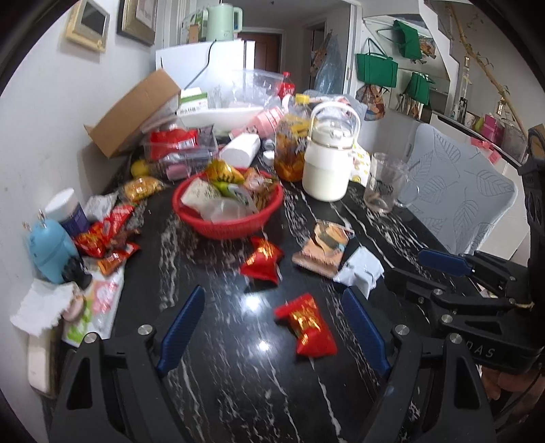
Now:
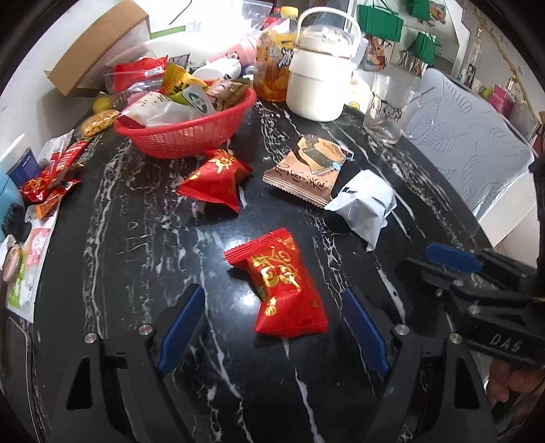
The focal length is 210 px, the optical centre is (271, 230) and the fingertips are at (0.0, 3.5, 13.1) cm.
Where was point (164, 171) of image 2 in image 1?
[217, 250]
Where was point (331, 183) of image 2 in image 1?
[338, 261]
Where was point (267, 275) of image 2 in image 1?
[301, 322]
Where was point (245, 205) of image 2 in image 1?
[281, 279]
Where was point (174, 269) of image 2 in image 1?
[239, 321]
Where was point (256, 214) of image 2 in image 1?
[289, 284]
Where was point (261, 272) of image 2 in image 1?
[298, 321]
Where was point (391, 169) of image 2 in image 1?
[384, 238]
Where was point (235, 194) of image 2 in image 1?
[275, 272]
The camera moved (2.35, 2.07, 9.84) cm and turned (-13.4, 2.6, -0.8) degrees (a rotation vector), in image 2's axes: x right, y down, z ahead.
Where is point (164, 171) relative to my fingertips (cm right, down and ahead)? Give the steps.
Match in image 1: (217, 250)
Lens distortion: too large to triangulate
Depth: about 20.3 cm
Right of the camera: about -11.8 cm
Down from the camera: about -6.5 cm
From the fingertips = (right, down, depth) - fingertips = (-11.8, -6.5, 20.3) - (0.0, 3.5, 13.1) = (-11.8, -10.0, 7.2) cm
Between the fingers? no
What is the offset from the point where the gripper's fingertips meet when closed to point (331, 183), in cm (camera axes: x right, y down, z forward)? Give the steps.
Match in image 1: (338, 261)
Lens distortion: too large to triangulate
Depth: about 17.6 cm
Right of the camera: about 5.3 cm
Down from the camera: about -4.2 cm
From the fingertips = (right, down, depth) - fingertips = (5.3, -4.2, 17.6) - (0.0, 3.5, 13.1) = (5.3, -7.7, 4.5) cm
Between the fingers? no
